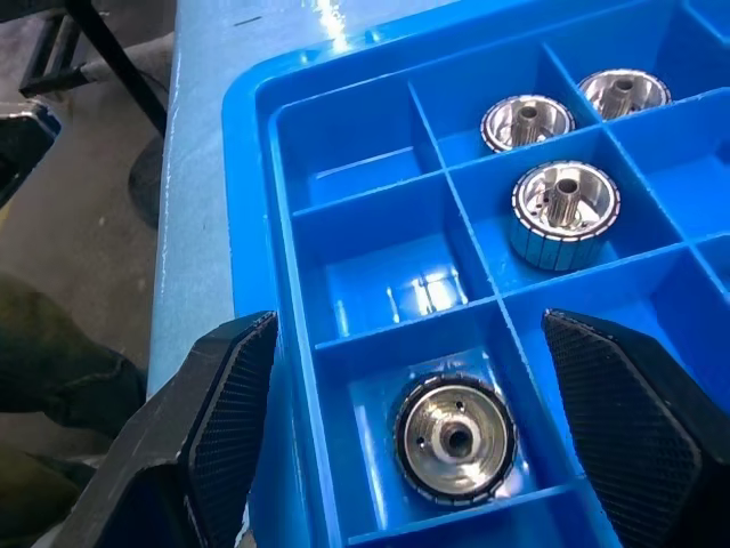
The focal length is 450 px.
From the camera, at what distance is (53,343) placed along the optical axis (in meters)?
0.64

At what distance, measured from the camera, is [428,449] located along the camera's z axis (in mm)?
132

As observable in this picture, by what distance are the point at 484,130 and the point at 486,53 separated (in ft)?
0.10

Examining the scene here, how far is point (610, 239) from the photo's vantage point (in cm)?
16.2

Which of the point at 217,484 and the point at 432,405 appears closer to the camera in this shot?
the point at 217,484

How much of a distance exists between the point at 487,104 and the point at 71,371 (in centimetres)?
73.1

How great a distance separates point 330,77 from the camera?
16.8 centimetres

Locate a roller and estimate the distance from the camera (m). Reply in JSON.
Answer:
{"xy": [454, 438], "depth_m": 0.133}

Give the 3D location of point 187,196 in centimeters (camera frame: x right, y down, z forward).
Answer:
(-8.6, -3.9, 22.9)

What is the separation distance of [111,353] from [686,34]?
84.4cm

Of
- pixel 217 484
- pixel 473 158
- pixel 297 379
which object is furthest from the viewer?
pixel 473 158

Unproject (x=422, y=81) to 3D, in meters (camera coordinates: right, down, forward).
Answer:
(0.026, -0.076, 0.177)

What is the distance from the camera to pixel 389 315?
168mm

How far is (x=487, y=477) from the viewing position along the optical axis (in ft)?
0.41

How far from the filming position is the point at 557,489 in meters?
0.10

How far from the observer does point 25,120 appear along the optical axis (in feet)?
0.28

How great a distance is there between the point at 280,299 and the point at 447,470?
0.225ft

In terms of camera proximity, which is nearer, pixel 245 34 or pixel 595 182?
pixel 595 182
